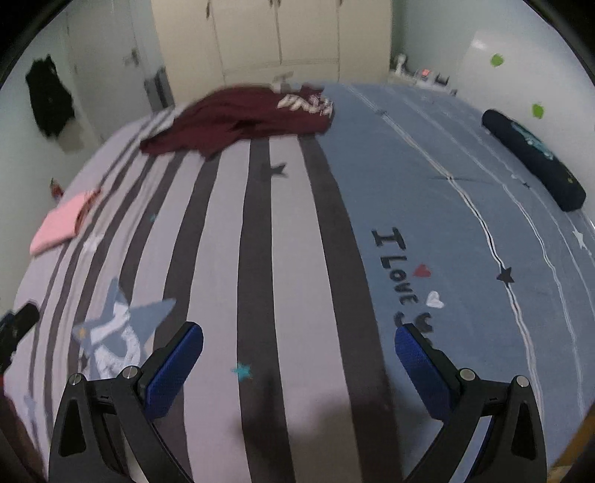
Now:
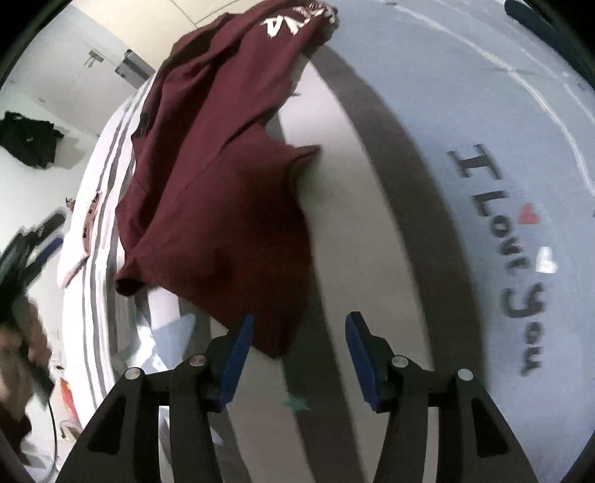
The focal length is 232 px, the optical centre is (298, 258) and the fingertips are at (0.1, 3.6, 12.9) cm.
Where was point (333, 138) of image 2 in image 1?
[300, 212]
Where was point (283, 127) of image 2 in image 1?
[271, 196]
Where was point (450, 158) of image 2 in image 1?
[371, 234]
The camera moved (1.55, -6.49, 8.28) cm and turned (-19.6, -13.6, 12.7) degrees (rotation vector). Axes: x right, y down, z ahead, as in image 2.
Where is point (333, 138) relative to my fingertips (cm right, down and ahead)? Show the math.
Same point in image 1: (300, 212)
Lens distortion: too large to triangulate
Depth by eye ≈ 17.5 cm
Right of the camera ≈ 2.9 cm
Down from the camera ≈ -10.2 cm
Offset = (right, down, depth) - fingertips = (2.9, -10.2, 17.5) - (0.1, 3.6, 12.9) = (2.8, -13.8, 4.6) cm
Between the fingers? no
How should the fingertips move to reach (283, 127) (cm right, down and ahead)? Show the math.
Same point in image 1: (271, 196)
Lens distortion: too large to triangulate
Depth by eye ≈ 19.7 cm
Right of the camera ≈ -1.5 cm
Down from the camera ≈ -12.7 cm
Offset = (right, down, depth) - fingertips = (-1.5, -12.7, 19.7) - (0.1, 3.6, 12.9) = (-1.6, -16.3, 6.8) cm
Between the fingers? no
